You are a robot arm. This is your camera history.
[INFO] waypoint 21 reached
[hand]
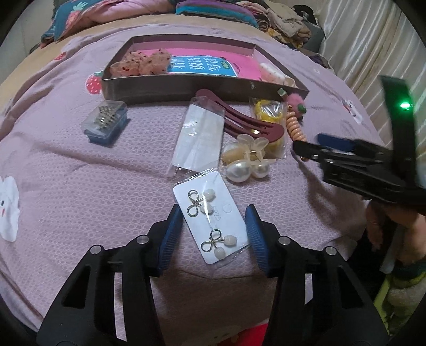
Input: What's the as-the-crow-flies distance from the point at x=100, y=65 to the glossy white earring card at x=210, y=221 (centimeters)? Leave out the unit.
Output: 32.2
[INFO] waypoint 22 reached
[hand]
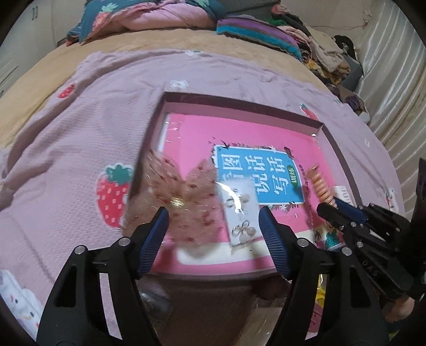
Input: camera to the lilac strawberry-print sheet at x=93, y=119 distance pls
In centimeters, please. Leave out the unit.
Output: 18.6
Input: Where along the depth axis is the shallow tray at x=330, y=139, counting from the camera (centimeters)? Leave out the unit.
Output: 25.0
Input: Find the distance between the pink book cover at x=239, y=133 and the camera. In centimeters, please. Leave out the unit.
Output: 24.2
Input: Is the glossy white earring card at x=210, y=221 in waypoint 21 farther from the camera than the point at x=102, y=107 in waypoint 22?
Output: no
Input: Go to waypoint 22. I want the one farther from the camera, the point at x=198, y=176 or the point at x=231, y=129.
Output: point at x=231, y=129
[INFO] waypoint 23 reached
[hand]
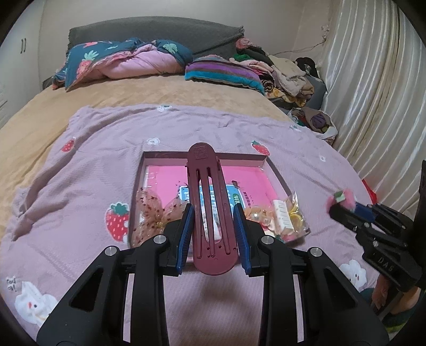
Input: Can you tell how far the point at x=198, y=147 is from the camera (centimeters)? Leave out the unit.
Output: 14.1
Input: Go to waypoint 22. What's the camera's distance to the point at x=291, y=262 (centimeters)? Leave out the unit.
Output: 6.4
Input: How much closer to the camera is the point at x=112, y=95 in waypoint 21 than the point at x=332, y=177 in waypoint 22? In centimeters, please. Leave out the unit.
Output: 8.2
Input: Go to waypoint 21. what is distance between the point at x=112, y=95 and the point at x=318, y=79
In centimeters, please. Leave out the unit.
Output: 52.2
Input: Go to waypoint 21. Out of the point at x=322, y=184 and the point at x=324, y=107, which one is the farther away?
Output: point at x=324, y=107
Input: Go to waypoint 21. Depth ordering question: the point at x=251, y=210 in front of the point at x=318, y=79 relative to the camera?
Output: yes
